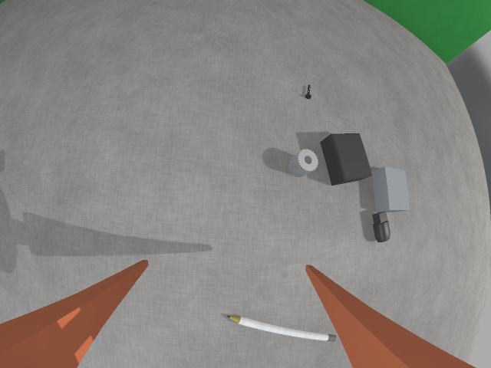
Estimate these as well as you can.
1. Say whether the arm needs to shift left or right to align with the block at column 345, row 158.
right
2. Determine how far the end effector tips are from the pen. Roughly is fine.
approx. 9cm
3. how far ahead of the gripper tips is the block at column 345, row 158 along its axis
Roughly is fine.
approx. 6cm
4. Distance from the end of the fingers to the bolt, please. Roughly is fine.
approx. 21cm
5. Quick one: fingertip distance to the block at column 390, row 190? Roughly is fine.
approx. 19cm
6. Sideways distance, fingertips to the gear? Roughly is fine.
6cm right
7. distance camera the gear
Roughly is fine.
approx. 18cm
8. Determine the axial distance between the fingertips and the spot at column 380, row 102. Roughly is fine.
approx. 14cm
